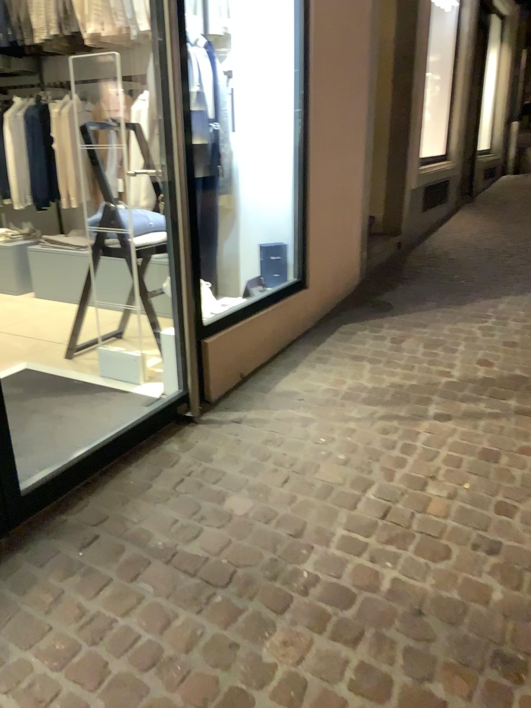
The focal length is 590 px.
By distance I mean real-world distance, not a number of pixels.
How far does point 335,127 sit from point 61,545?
294 centimetres

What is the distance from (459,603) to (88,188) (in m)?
4.01

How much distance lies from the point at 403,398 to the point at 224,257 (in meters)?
1.83

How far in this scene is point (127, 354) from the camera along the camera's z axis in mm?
3236

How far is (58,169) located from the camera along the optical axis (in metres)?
4.48

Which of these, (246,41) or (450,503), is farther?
(246,41)

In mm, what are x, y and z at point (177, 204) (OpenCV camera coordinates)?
(-358, -581, 2402)

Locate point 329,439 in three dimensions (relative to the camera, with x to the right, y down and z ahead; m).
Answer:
(0.27, 0.39, 2.45)

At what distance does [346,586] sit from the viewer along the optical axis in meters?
1.70

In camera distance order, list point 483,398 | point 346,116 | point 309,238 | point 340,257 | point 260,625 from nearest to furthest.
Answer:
1. point 260,625
2. point 483,398
3. point 309,238
4. point 346,116
5. point 340,257

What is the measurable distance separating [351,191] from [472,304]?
115 cm

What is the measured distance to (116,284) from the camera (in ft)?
15.7

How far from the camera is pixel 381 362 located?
3172mm

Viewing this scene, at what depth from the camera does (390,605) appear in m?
1.63

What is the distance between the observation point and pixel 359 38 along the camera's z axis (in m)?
3.87

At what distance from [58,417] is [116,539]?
1001mm

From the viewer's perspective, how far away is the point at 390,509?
2.02 metres

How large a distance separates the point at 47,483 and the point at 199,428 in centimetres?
73

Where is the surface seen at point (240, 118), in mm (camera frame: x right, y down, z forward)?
(-142, -1361, 3506)

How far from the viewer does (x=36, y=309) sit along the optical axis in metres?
4.51

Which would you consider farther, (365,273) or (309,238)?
(365,273)

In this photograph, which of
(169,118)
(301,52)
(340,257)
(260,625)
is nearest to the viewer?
(260,625)

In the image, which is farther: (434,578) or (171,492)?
(171,492)
